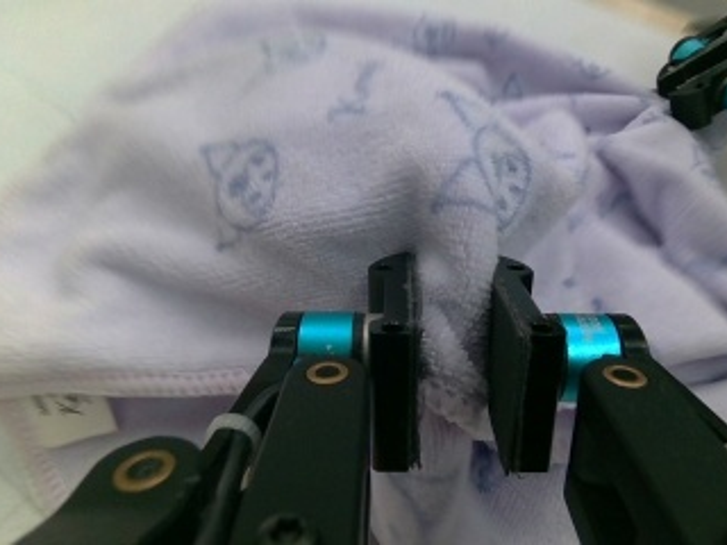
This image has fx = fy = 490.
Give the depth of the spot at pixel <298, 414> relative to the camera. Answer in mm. 63mm
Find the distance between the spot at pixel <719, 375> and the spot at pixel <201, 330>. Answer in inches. 6.7in
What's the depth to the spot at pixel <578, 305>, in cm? 17.2cm
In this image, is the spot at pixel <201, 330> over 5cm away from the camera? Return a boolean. True
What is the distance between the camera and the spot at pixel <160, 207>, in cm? 12.6cm
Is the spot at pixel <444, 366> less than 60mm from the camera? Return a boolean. False
